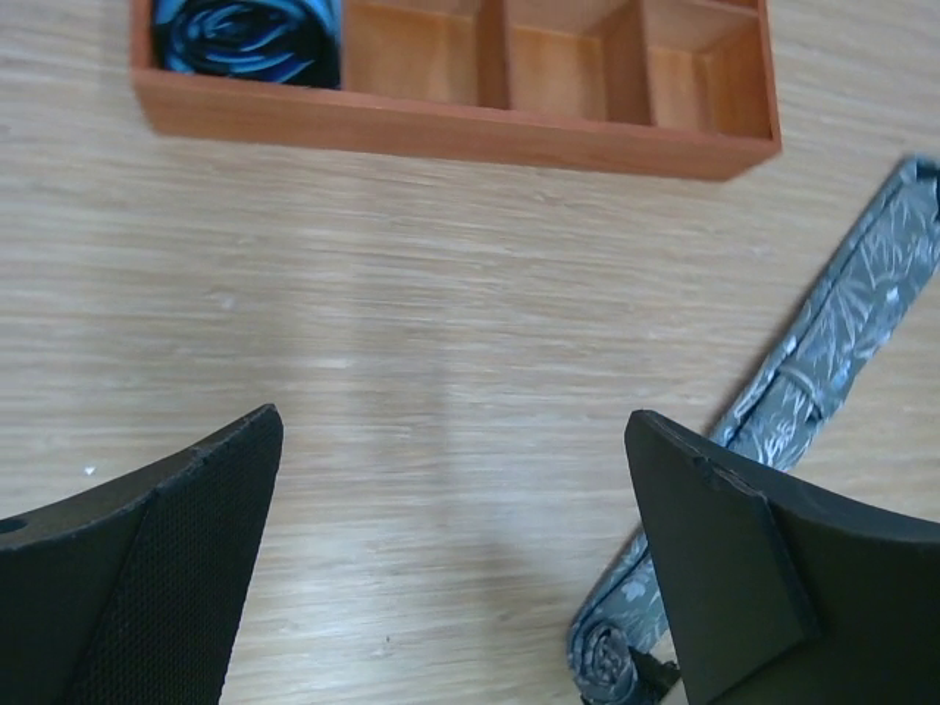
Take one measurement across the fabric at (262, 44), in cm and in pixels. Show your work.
Actual span ≈ 7.8 cm
Edges: (154, 44), (338, 44)
Span in the image = 338 - 154 = 184 px
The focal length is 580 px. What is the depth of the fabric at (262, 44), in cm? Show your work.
Distance = focal length * actual span / span in the image = 580 * 7.8 / 184 = 24.6 cm
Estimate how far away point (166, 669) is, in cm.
9.1
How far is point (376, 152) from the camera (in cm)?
31.2
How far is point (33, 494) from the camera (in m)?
0.250
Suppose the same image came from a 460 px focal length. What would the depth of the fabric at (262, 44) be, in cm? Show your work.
Distance = focal length * actual span / span in the image = 460 * 7.8 / 184 = 19.5 cm
